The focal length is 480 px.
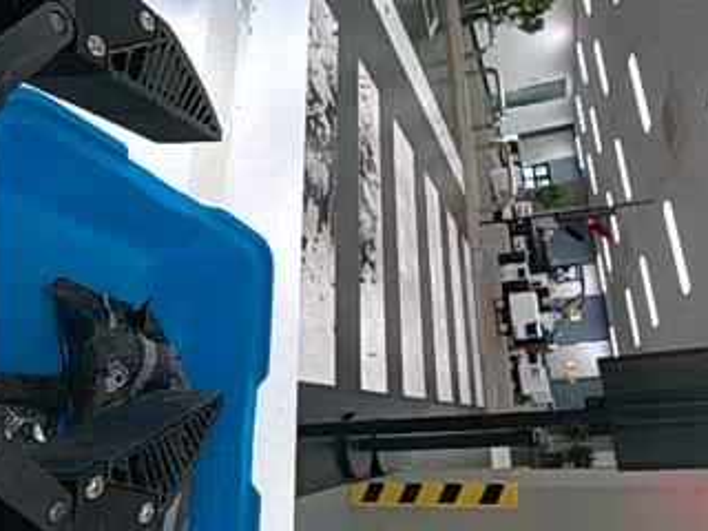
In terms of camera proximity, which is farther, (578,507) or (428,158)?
(428,158)

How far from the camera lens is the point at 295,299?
61.1cm

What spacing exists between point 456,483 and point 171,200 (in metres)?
2.180

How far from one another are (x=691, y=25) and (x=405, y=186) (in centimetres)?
346.8

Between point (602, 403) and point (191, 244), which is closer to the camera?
point (191, 244)

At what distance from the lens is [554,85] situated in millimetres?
7769

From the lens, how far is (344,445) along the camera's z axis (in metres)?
2.322

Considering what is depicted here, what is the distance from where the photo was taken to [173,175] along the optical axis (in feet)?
1.467

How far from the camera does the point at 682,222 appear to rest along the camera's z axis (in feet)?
18.304

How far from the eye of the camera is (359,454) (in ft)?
7.857

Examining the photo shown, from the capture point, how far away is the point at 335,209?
261.4 cm

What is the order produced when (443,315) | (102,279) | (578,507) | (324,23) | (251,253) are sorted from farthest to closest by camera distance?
(443,315) > (324,23) > (578,507) > (251,253) > (102,279)

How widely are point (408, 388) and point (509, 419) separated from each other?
1.954 meters

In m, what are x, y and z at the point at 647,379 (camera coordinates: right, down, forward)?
(0.881, 0.344, 1.371)

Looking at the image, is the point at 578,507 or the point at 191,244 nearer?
the point at 191,244

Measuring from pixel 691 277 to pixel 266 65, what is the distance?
6.471 m

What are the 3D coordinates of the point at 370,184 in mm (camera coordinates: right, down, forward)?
(117, -536, 3192)

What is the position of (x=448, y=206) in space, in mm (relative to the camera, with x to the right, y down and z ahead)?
(1113, -689, 5580)

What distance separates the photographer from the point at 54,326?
12.68 inches

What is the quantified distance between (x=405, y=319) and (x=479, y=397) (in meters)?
2.876

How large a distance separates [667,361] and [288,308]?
1.324 m

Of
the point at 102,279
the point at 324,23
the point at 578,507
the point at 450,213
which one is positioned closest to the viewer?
the point at 102,279

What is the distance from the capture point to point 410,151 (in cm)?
426.5
